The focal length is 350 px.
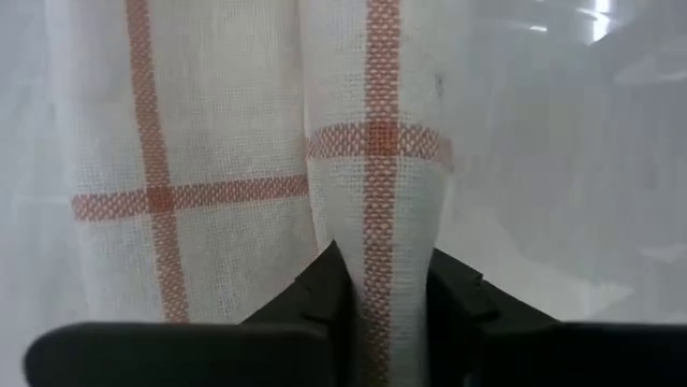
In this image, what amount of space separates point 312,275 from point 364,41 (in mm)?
53

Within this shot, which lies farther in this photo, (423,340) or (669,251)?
(669,251)

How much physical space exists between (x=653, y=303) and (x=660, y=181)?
0.189 feet

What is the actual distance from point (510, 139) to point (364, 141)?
8.6cm

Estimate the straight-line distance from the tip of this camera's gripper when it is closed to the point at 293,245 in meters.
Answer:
0.03

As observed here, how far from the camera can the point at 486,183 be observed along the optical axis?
135mm

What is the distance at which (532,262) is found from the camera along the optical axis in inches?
5.65

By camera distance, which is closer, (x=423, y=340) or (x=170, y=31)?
(x=423, y=340)

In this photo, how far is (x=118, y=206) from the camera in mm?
100

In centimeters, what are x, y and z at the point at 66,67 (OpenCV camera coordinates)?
(-7.8, -3.6, 9.5)

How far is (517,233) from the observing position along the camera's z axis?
5.56 inches

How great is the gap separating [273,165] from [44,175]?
0.06 meters

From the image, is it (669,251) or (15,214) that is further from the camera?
(669,251)

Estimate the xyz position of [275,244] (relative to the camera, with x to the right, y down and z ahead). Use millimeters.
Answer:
(-23, 15, 112)

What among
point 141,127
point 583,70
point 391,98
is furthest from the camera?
point 583,70

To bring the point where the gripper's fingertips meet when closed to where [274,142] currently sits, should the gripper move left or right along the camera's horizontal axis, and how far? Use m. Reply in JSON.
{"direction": "left", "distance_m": 0.033}

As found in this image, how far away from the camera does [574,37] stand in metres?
0.15

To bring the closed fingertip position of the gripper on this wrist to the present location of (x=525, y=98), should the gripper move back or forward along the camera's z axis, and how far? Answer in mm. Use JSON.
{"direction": "forward", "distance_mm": 30}

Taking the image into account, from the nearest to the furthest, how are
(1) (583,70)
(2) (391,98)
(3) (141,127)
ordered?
(2) (391,98) → (3) (141,127) → (1) (583,70)

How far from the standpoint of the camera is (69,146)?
96 millimetres

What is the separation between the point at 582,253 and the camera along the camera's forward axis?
5.91 inches

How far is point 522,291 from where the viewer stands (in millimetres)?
142

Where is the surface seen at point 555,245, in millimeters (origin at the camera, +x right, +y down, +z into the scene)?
(89, 20, 146)

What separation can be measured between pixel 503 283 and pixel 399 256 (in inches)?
3.31

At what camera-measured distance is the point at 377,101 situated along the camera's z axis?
77 millimetres

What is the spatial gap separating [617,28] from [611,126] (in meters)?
0.04

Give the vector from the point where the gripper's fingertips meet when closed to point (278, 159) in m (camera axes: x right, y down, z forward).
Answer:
(-0.032, -0.031, 0.001)
